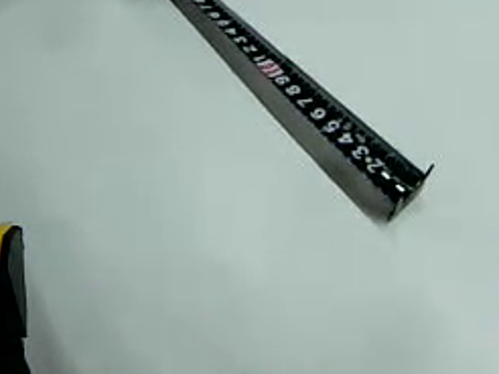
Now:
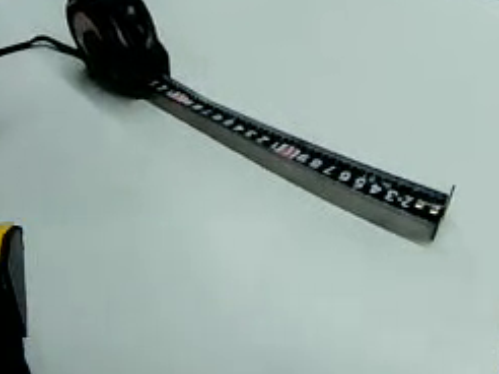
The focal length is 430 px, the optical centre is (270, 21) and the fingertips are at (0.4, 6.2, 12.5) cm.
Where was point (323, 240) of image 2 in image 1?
[279, 184]
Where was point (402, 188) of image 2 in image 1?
[376, 147]
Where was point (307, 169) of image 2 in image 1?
[281, 95]
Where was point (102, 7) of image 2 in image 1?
out of view
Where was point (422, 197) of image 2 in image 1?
[393, 166]
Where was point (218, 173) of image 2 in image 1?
[201, 76]
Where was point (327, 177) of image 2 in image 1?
[299, 110]
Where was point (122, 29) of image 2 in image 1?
out of view
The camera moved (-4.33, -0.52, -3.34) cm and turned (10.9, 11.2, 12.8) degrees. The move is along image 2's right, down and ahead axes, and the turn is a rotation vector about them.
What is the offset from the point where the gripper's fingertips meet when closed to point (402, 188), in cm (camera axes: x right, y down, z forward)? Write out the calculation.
In image 1: (376, 147)
Lens distortion: too large to triangulate
Depth ≈ 21.6 cm
Right of the camera ≈ 7.2 cm
Down from the camera ≈ 9.1 cm
From the fingertips = (right, down, depth) − fingertips = (7.2, 9.1, 21.6) − (0.4, 6.2, 12.5) = (6.8, 2.9, 9.1) cm
If I closed now, would that point be between the fingertips? no
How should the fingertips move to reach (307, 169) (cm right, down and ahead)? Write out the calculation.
In image 1: (281, 95)
Lens distortion: small
With the camera's turn undone = (281, 95) rotated by (-10.9, -11.2, -12.8) degrees = (222, 189)
Shift in x = 222 − 307 = -85 px
Pixels from centre = 222 − 270 = -48 px
Depth = (focal length × move right − pixels from centre × move ahead) / shift = (430 × (-4.33) − (-48) × (-3.34)) / (-85) = (-1861.9 − 160.32) / (-85) = -2022.22 / (-85) = 23.8 cm
Right of the camera ≈ 2.1 cm
Down from the camera ≈ 8.6 cm
From the fingertips = (right, down, depth) − fingertips = (2.1, 8.6, 23.8) − (0.4, 6.2, 12.5) = (1.7, 2.4, 11.3) cm
If I closed now, would that point be between the fingertips? no
